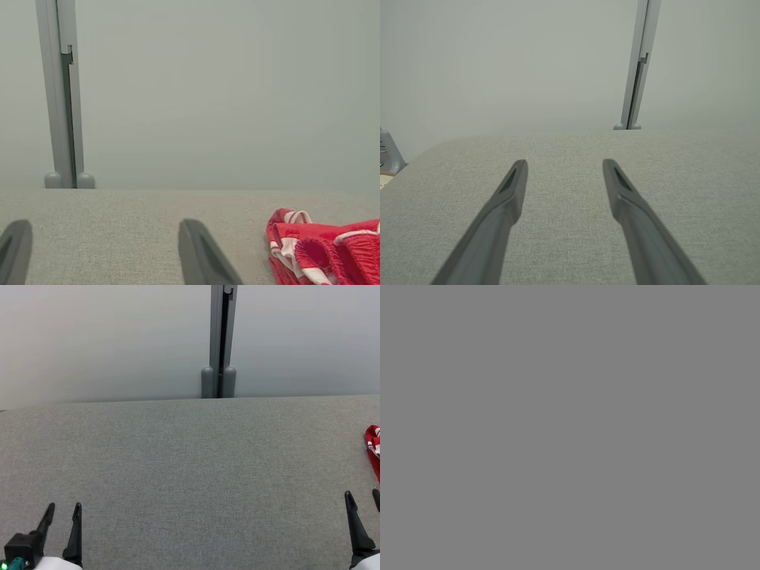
Work out how far point (367, 88) is from the camera's viewpoint. Answer in centimetres. No need to be exact. Tell me briefly.
Depth: 82 cm.
How far apart, point to point, are point (367, 88) and point (191, 243), in centimetres? No need to be exact. Tell me briefly.
They're about 80 cm apart.
What depth does the camera see point (226, 281) at, in centimetres? No need to be exact. Tell me briefly.
Its depth is about 9 cm.
